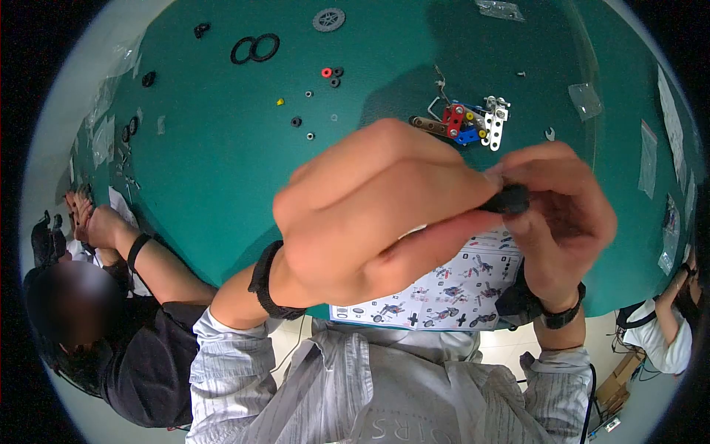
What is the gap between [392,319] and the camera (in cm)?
27.9

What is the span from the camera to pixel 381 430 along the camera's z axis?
0.172 metres

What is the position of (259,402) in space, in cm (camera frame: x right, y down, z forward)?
(-12.9, 19.8, 19.5)

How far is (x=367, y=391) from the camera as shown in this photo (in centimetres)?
22.9

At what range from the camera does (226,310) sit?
0.224 metres

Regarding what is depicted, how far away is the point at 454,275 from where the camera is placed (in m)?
0.240

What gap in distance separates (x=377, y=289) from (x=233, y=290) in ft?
0.657

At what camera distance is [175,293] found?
0.271 m

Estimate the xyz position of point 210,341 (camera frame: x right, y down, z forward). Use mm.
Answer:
(-199, 132, 213)

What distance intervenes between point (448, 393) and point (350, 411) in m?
0.133

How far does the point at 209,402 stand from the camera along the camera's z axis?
0.151 meters

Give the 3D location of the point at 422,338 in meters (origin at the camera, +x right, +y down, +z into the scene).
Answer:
(0.097, 0.181, 0.367)

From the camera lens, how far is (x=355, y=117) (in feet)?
0.645

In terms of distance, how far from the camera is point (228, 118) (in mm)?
216

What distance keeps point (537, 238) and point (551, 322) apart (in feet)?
0.524
